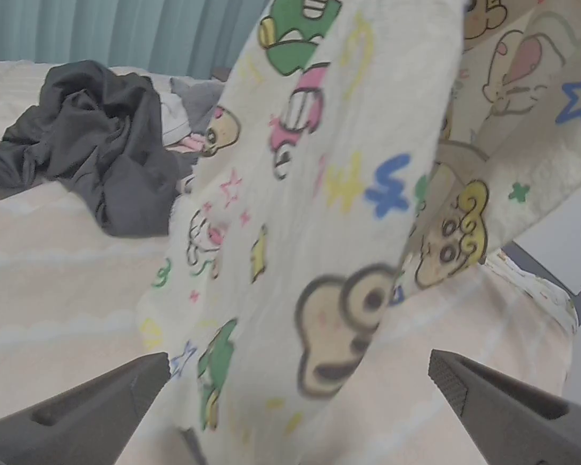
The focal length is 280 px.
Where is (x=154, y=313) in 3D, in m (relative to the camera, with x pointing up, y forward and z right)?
(-0.060, 0.187, -0.100)

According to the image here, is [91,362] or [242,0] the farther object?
[242,0]

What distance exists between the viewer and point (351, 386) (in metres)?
0.202

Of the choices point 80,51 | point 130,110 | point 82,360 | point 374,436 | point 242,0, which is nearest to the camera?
point 82,360

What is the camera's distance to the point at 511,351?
0.948 feet

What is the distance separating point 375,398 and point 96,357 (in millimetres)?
209

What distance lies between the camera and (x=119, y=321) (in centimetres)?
18.2

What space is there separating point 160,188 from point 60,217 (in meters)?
0.112

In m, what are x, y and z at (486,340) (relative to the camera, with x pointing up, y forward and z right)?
(-0.141, 0.293, 0.250)

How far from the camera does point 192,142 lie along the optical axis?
0.469m

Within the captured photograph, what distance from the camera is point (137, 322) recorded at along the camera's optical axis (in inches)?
7.39

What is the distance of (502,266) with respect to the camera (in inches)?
19.55

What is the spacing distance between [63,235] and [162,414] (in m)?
0.188

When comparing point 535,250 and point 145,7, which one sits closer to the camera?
point 535,250

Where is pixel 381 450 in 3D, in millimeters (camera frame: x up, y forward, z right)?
(-158, 162, 64)

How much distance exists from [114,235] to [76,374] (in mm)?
139

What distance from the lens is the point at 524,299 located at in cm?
41.3

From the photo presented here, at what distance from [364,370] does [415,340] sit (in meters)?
0.081

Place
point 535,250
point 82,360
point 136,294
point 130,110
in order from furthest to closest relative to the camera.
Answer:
point 535,250 → point 130,110 → point 136,294 → point 82,360

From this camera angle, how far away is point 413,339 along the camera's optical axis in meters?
0.262

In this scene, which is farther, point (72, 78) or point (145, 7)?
point (145, 7)

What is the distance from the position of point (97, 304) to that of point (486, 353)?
0.405m

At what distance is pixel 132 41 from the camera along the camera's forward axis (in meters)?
1.029
